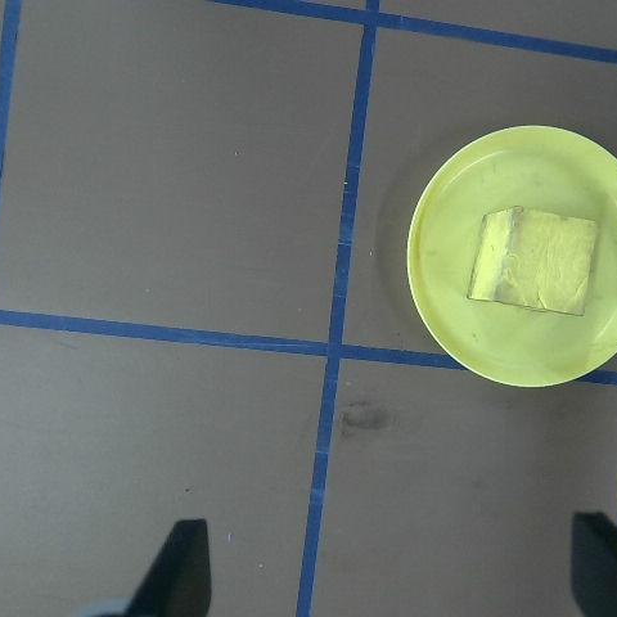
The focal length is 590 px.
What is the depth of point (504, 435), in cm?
44.2
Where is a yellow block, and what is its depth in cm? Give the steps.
Location: (534, 262)
Endpoints: (479, 250), (590, 268)
Apparent size = √((590 − 479)² + (268 − 250)²) = 112 px
True size ≈ 7.4 cm
Distance = focal length × true size ÷ apparent size = 590 × 7.4 ÷ 112 = 39.0 cm
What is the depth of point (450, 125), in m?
0.429
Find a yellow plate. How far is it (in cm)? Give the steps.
Location: (465, 336)
Endpoints: (532, 126), (532, 386)
Apparent size = 386 − 126 = 260 px
True size ≈ 18.4 cm
Distance = focal length × true size ÷ apparent size = 590 × 18.4 ÷ 260 = 41.8 cm
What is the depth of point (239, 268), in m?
0.418
